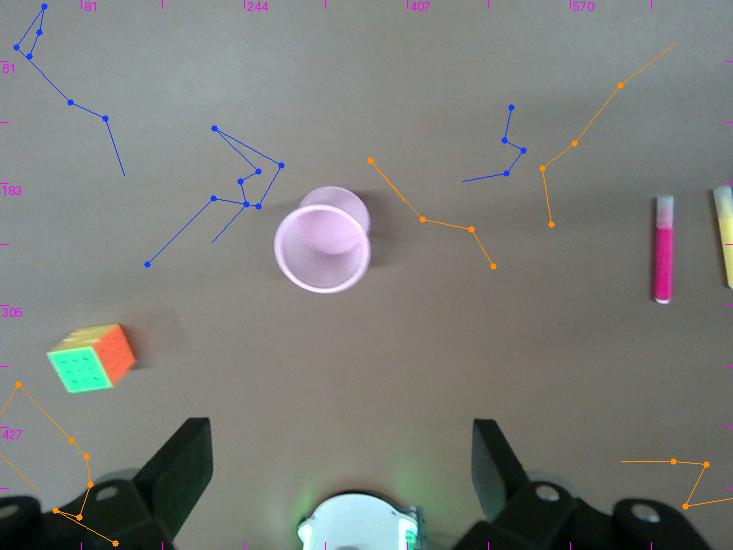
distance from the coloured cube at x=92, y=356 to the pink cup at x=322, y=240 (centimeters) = 32.0
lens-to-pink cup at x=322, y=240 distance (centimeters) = 50.6
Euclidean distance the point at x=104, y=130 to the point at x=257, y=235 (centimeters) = 19.9
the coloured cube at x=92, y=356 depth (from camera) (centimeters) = 53.9
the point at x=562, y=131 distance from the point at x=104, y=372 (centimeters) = 60.4
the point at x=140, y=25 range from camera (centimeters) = 44.4
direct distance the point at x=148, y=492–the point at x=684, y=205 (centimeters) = 56.9
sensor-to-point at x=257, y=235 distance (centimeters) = 52.5
